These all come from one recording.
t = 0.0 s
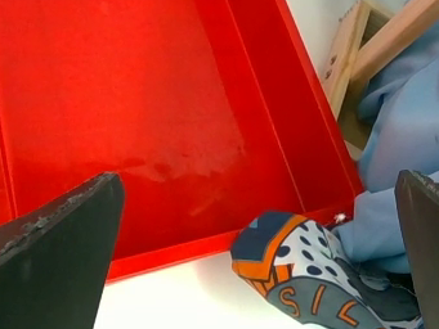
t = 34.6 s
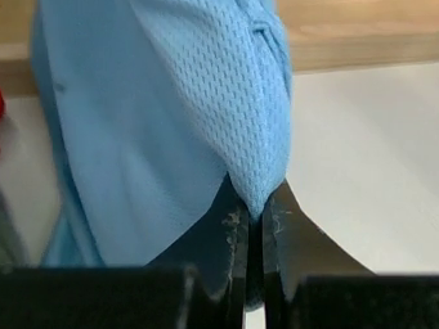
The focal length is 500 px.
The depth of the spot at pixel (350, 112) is 45.9 centimeters.
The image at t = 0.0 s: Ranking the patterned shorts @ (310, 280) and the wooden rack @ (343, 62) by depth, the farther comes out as the wooden rack.
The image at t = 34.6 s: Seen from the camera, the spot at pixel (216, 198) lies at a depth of 11.9 centimeters.
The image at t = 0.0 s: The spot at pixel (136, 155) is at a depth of 45.5 centimeters.
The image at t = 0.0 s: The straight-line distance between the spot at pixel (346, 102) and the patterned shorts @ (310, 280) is 27.9 centimeters.
